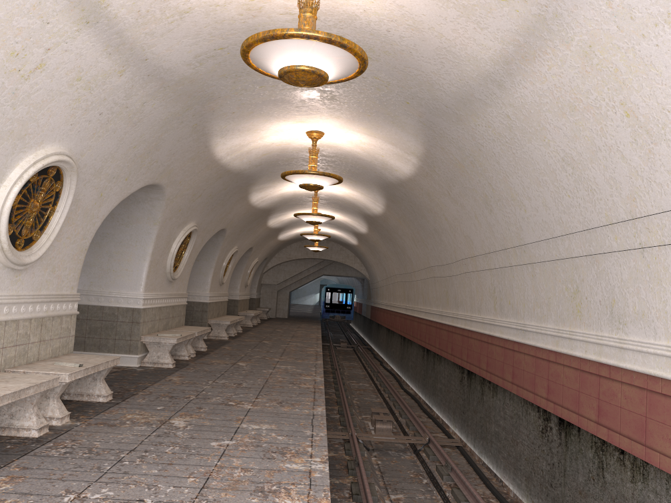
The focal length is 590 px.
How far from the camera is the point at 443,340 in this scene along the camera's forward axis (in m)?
12.2

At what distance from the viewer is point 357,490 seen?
23.7 ft

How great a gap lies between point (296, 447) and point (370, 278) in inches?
902

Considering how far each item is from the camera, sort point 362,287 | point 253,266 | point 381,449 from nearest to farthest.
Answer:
point 381,449 < point 253,266 < point 362,287

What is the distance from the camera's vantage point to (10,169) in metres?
5.10

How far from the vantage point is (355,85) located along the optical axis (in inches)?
283

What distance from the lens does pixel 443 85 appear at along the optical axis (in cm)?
617

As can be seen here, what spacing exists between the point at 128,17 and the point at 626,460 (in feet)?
18.3

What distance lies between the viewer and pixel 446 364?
12.2m

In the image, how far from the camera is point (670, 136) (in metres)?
3.89

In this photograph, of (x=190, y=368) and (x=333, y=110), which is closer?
(x=333, y=110)

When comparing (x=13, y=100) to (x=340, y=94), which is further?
(x=340, y=94)

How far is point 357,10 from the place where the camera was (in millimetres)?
5316

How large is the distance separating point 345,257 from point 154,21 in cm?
2386

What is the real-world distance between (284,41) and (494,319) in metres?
5.74

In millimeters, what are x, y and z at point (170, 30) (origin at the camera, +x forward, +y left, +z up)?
(5286, 1474, 1975)

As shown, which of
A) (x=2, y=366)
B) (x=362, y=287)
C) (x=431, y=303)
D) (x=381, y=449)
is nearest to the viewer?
(x=2, y=366)

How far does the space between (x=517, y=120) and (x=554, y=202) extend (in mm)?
941

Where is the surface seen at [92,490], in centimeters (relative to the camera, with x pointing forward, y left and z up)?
(401, 165, -162)

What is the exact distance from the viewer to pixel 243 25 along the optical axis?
561 cm

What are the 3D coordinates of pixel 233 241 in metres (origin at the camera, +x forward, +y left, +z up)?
(16.75, 2.90, 0.27)

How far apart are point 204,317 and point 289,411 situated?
934 centimetres

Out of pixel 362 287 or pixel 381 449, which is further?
pixel 362 287
